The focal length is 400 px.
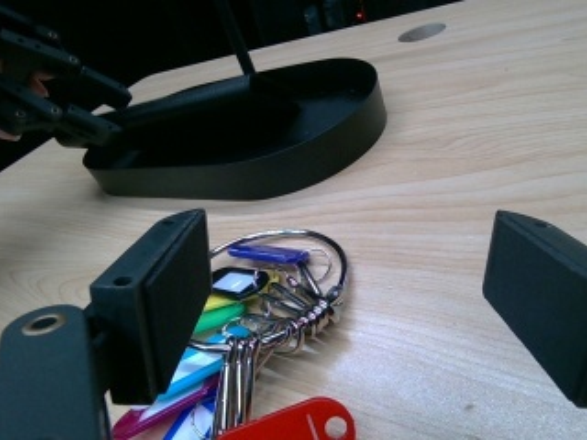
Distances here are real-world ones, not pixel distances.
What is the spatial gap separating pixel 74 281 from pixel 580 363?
281mm

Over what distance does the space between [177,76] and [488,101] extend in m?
0.517

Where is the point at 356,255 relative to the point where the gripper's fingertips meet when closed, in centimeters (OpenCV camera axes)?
(1.6, 0.9, 8.1)

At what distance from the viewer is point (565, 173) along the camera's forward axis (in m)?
0.183

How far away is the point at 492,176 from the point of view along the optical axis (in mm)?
199

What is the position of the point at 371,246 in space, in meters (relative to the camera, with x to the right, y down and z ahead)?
(0.038, 0.013, 0.193)

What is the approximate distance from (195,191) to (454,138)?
177mm

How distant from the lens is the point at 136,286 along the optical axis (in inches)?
2.71

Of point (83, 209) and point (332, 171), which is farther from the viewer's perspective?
point (83, 209)

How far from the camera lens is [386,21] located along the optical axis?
48.4 centimetres

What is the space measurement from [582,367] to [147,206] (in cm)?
30.0

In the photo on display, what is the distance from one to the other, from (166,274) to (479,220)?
15.1 cm

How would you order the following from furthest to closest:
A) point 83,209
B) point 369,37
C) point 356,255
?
point 369,37 > point 83,209 > point 356,255

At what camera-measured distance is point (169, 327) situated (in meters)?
0.079

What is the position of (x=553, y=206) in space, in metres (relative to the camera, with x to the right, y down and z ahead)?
(0.116, -0.006, 0.171)

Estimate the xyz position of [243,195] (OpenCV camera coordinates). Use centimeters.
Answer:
(-3.3, -1.6, 26.5)

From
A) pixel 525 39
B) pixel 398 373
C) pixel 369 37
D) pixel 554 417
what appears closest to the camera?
pixel 554 417

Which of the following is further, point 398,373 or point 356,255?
point 356,255

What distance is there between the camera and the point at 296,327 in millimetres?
151

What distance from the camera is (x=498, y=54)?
30.9 centimetres

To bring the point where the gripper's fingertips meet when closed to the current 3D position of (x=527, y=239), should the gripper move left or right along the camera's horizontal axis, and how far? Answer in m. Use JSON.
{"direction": "right", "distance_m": 0.035}

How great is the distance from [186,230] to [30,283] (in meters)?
0.260

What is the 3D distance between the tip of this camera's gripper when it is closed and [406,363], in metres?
0.058

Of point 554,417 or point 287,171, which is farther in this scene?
point 287,171

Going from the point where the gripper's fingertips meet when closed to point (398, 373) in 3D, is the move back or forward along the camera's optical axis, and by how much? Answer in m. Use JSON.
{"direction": "forward", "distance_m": 0.028}

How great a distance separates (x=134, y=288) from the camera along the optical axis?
0.068 metres

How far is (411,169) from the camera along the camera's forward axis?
230 mm
